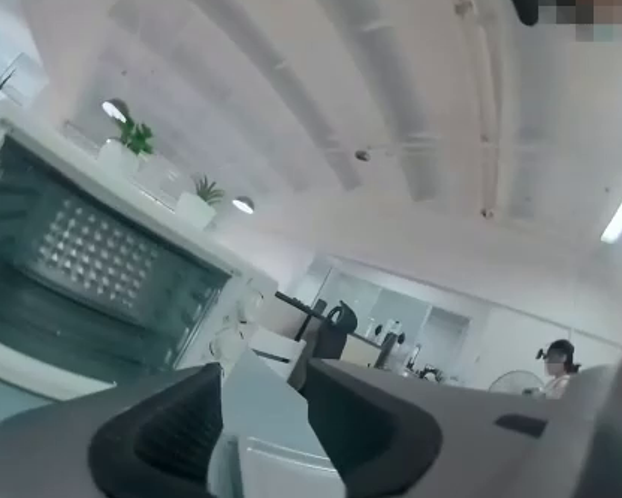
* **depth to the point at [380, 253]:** 3.8 m
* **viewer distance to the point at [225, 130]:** 3.9 m
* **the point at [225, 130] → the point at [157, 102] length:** 1.5 m
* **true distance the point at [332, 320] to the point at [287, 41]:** 3.2 m
